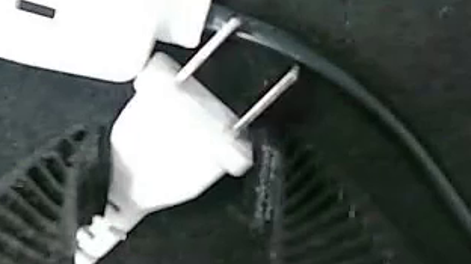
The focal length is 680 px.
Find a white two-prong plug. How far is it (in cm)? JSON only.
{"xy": [177, 136], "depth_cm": 11.2}
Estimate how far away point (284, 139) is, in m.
0.116
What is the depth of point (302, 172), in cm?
11.0
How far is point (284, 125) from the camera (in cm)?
11.7
